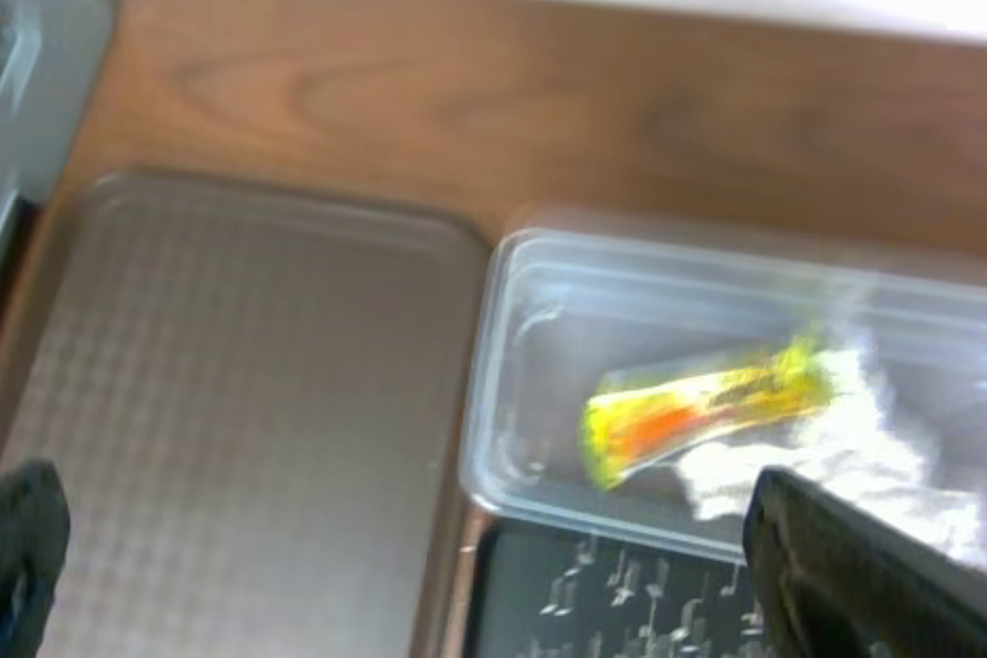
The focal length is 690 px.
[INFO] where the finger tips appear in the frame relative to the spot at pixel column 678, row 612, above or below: Above
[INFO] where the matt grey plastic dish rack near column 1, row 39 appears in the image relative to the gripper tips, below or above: Above
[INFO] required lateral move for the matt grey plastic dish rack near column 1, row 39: Left
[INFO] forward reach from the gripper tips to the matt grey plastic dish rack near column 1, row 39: 14.6 in
